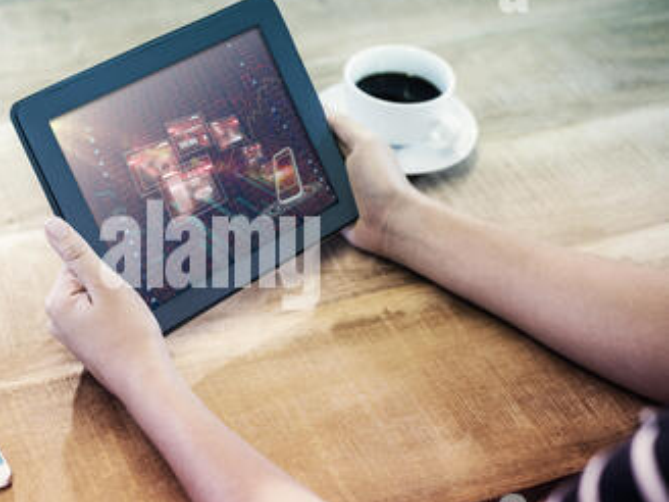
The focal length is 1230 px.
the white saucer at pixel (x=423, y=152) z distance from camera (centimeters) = 113.8
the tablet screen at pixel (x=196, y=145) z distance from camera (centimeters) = 99.1
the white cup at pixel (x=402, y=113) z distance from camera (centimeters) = 109.4
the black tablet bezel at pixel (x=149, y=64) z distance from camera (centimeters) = 97.6
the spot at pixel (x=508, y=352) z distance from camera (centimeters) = 100.2
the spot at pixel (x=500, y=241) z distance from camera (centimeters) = 103.8
